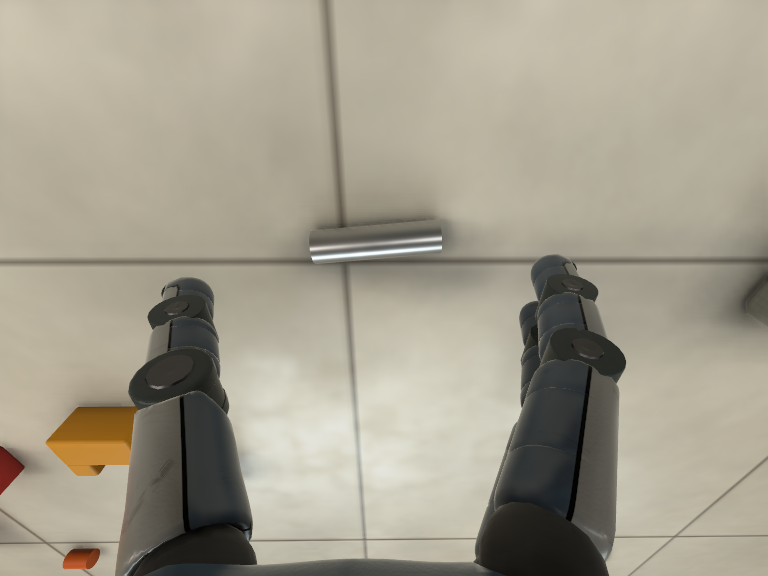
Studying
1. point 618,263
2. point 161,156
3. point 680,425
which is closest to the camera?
point 161,156

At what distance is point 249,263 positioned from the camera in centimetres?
16.9

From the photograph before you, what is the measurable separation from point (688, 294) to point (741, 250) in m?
0.03

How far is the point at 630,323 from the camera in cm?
19.4

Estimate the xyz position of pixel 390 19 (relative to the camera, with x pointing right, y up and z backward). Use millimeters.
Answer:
(2, 96, -116)

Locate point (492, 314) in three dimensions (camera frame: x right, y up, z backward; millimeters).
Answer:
(63, -15, -189)

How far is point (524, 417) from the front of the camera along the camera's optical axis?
61mm

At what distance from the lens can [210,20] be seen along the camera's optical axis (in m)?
0.12

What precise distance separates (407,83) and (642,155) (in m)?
0.11

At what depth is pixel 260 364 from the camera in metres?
0.21

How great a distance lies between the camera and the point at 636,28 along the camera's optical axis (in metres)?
0.12

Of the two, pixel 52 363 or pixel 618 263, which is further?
pixel 52 363

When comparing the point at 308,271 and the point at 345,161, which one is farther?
the point at 308,271

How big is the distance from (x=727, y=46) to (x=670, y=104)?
22mm

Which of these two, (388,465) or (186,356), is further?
(388,465)

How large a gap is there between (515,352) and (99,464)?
289mm

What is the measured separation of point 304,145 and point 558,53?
0.342 ft

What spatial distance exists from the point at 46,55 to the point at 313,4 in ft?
0.33

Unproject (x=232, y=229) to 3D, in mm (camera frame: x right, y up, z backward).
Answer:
(-74, 29, -159)

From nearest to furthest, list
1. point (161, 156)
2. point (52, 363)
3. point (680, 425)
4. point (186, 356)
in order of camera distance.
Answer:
point (186, 356), point (161, 156), point (52, 363), point (680, 425)

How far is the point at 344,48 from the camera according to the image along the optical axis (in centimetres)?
12.0

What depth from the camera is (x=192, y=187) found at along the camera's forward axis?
0.15m

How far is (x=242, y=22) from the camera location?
0.12m
